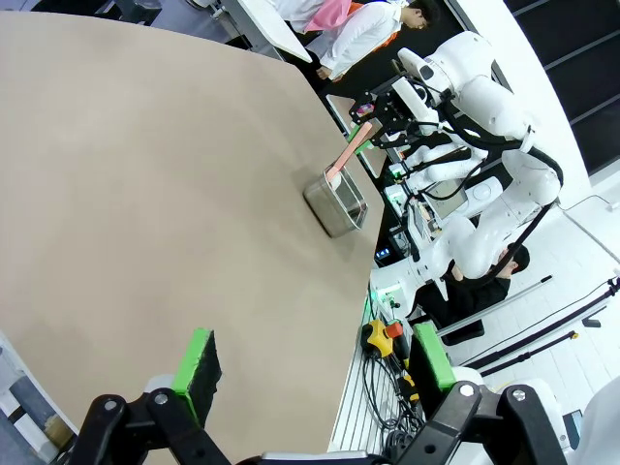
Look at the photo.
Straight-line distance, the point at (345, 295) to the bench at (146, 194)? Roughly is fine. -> I get 37 cm.
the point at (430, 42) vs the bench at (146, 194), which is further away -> That's the point at (430, 42).
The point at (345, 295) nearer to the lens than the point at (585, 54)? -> yes
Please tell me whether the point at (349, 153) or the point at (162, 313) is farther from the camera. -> My answer is the point at (349, 153).
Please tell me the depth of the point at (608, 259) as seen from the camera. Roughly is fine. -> 265 cm, roughly.
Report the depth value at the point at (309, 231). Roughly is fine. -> I'd say 58 cm.
